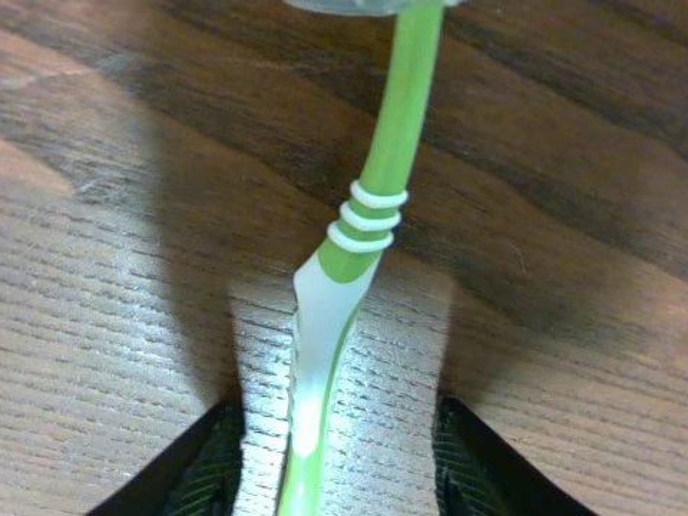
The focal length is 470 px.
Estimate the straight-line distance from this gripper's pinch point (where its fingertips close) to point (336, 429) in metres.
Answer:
0.003

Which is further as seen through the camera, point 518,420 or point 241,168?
point 518,420

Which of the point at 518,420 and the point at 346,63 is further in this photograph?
the point at 518,420

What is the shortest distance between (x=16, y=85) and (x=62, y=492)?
0.287 feet

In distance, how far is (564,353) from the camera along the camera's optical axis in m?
0.089

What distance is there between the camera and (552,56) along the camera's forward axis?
0.066 metres

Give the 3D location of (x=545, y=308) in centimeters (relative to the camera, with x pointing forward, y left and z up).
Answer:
(8.4, -3.6, -0.9)

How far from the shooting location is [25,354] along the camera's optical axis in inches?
3.35

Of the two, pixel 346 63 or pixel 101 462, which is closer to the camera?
pixel 346 63

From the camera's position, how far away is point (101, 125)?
0.224 feet

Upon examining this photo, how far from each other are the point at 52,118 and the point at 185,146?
0.79 inches

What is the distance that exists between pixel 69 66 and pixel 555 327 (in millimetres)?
90

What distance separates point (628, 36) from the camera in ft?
0.216

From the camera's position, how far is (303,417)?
0.088 meters

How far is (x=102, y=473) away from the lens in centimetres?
9.9

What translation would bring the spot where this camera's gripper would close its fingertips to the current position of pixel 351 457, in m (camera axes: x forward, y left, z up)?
(0.004, -0.006, -0.009)

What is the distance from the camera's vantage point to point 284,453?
98mm

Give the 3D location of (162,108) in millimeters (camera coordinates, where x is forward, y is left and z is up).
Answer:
(67, 27, 22)

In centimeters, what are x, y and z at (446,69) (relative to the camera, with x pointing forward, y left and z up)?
(6.7, -1.5, 2.7)

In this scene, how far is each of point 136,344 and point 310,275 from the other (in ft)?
0.122

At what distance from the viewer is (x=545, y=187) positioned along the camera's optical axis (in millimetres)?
75

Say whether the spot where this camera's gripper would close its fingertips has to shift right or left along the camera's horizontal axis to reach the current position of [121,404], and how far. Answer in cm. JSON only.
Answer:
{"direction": "left", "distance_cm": 4.0}

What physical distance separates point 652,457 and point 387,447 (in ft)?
0.190

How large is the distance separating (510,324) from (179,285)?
2.35 inches
